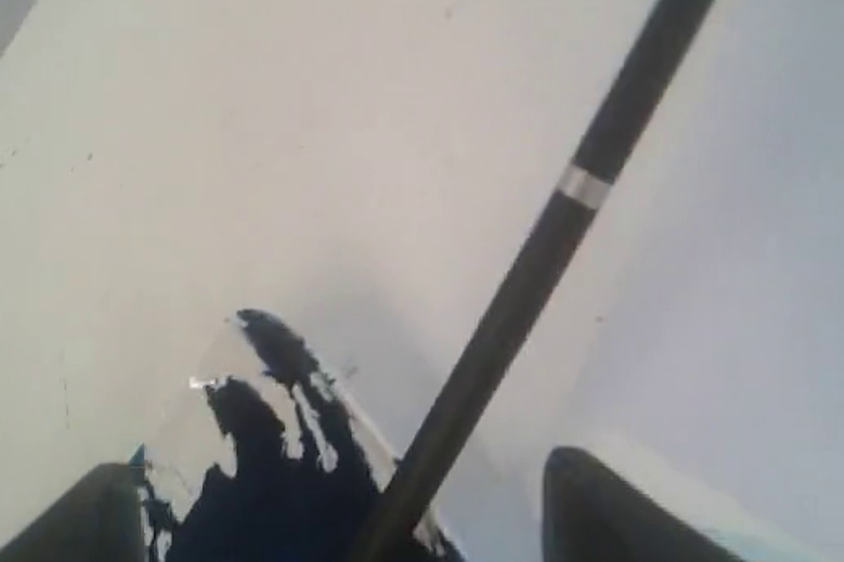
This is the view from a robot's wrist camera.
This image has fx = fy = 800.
- jaw alignment to the brush near (520, 290): 52mm to the right / 3mm up
- the brush near (520, 290) depth value: 212mm
